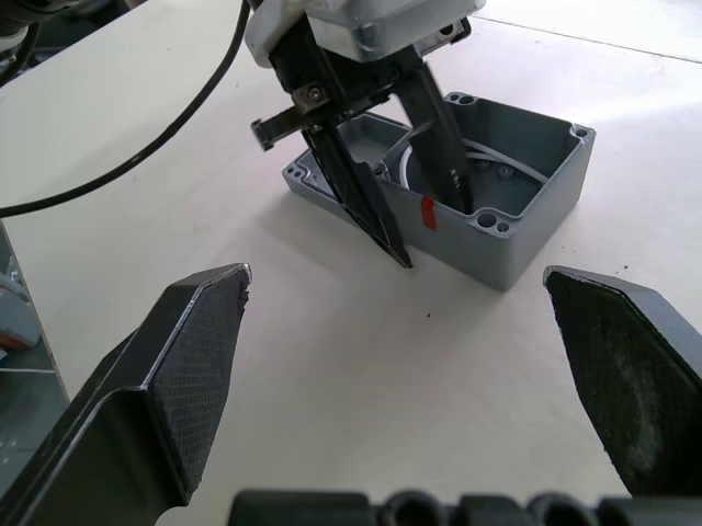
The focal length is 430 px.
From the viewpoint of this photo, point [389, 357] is 0.188m away.
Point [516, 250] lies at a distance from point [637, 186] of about 0.082m.
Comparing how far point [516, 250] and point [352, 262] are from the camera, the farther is point [352, 262].
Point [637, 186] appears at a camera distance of 0.204m.
